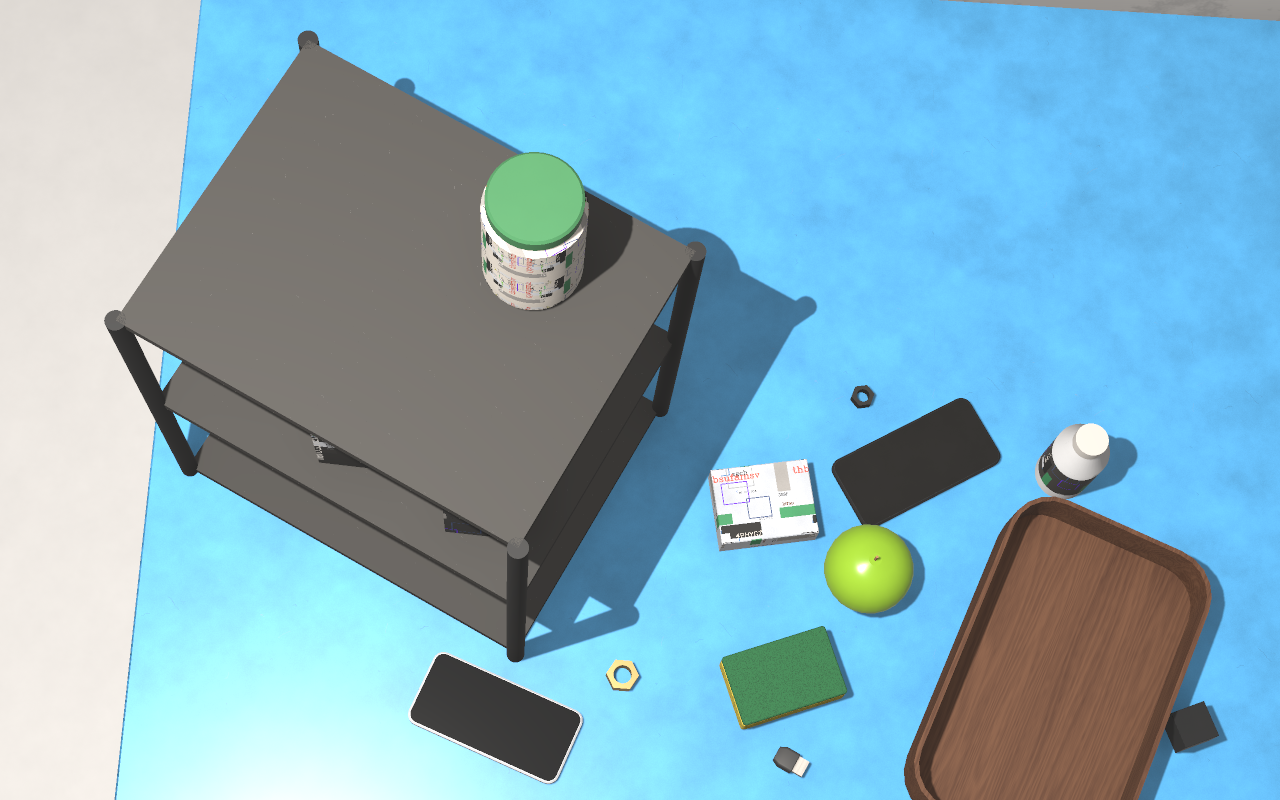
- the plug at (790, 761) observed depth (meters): 1.96
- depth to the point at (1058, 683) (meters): 2.00
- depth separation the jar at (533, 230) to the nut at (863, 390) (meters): 0.55
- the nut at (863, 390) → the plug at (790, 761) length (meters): 0.36
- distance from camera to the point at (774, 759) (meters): 1.96
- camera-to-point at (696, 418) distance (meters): 2.06
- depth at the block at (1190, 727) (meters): 1.97
